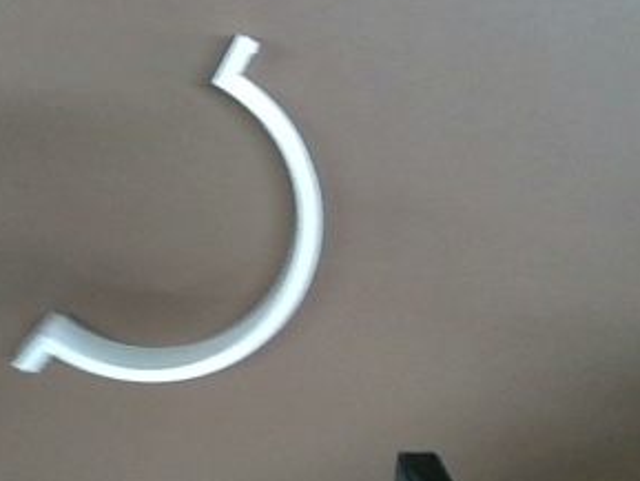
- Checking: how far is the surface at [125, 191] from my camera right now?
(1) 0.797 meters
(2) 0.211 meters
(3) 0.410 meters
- (3) 0.410 meters
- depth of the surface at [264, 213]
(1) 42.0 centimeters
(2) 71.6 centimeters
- (1) 42.0 centimeters
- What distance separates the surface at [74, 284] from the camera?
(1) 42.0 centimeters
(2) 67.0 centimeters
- (1) 42.0 centimeters
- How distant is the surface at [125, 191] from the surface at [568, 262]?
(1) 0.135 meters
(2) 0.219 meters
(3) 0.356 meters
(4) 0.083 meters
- (2) 0.219 meters
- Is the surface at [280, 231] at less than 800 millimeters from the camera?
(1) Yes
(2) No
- (1) Yes
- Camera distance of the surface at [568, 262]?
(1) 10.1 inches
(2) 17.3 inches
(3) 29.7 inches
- (2) 17.3 inches
